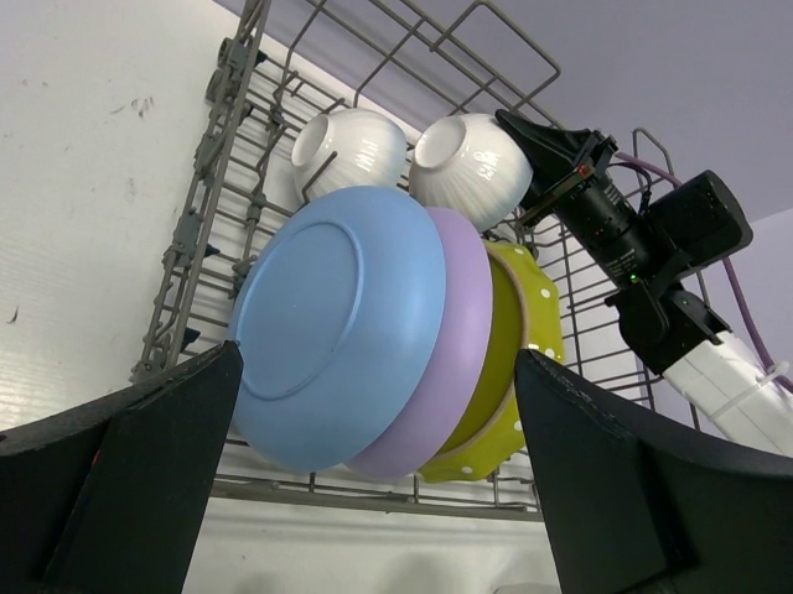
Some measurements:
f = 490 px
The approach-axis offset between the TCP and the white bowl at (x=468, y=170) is 26 cm.
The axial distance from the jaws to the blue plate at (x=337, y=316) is 9 cm.
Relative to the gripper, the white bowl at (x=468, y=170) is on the right.
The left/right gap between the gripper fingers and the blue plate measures 3 cm to the left.
